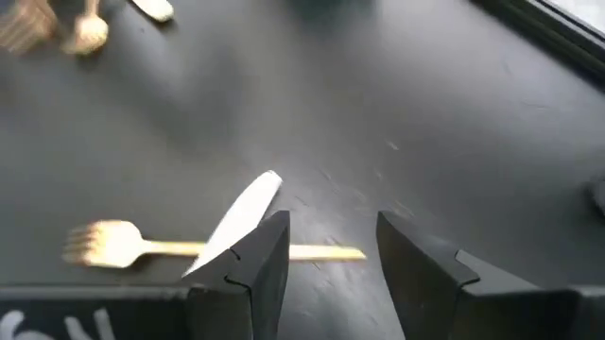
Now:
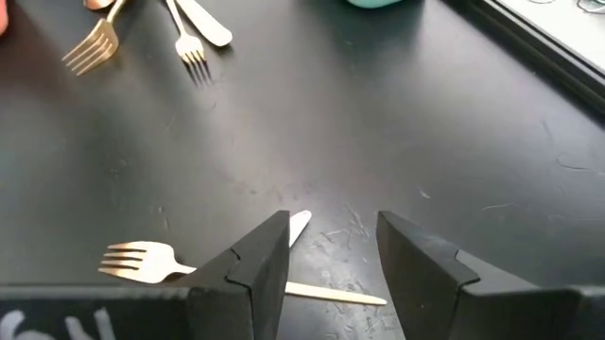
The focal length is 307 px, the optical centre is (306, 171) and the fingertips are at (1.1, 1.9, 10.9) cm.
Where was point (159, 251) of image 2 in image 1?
[123, 230]
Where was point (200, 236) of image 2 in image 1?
[166, 211]
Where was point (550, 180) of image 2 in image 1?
[515, 121]
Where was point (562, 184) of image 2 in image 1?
[527, 123]
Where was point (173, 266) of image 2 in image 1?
[143, 247]
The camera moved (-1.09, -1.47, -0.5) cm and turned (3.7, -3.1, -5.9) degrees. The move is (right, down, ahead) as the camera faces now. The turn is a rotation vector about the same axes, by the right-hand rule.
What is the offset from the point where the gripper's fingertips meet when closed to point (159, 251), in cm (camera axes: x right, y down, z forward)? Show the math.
Same point in image 1: (123, 230)
Lens distortion: small
With the camera's turn undone = (123, 230) rotated by (-3.7, 3.1, 5.9) degrees = (137, 231)
Disparity in x = 137 - 159 = -22 px
Pixels from centre = 137 - 306 = -169 px
Depth = (focal length * move right - pixels from centre * move ahead) / disparity = (307 * (-1.09) - (-169) * (-0.5)) / (-22) = (-334.63 - 84.5) / (-22) = -419.13 / (-22) = 19.1 cm
Right of the camera ~ -9.3 cm
Down from the camera ~ 5.1 cm
Offset = (right, down, depth) - fingertips = (-9.3, 5.1, 19.1) - (1.1, 1.9, 10.9) = (-10.4, 3.2, 8.2) cm
Would the fingertips close on that exact spot? no
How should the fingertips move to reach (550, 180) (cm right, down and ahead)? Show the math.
Same point in image 1: (515, 121)
Lens distortion: small, but the parallax is too slight for a reliable depth
Depth ~ 24.7 cm
Right of the camera ~ 19.9 cm
Down from the camera ~ 0.8 cm
Offset = (right, down, depth) - fingertips = (19.9, 0.8, 24.7) - (1.1, 1.9, 10.9) = (18.8, -1.1, 13.8) cm
Would the fingertips close on that exact spot? no
